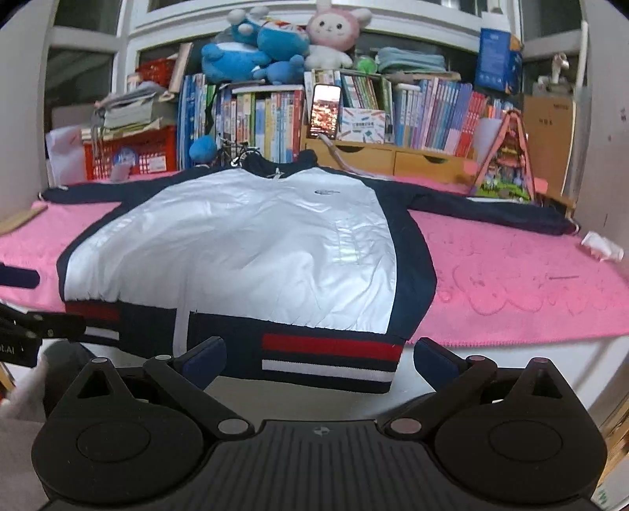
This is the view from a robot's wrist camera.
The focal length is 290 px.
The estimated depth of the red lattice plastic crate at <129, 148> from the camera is 0.692 m.
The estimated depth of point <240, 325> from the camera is 0.233 m.
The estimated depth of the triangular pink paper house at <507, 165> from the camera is 0.552 m.
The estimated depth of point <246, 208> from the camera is 0.382 m.
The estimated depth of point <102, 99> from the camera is 0.688 m.
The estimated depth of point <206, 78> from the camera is 0.651 m.
